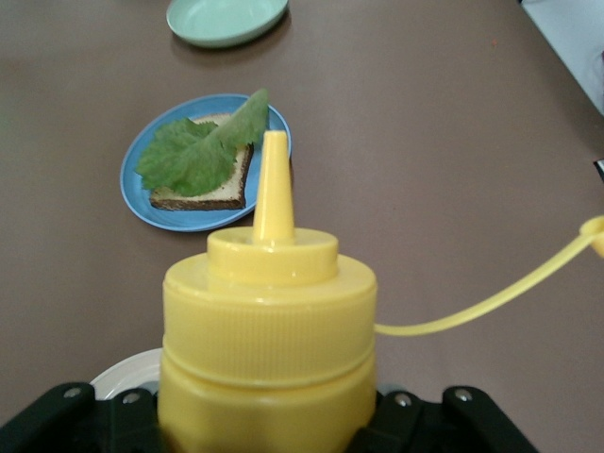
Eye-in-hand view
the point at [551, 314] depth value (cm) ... 29.9
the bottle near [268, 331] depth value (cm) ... 7.4
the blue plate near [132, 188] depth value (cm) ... 41.4
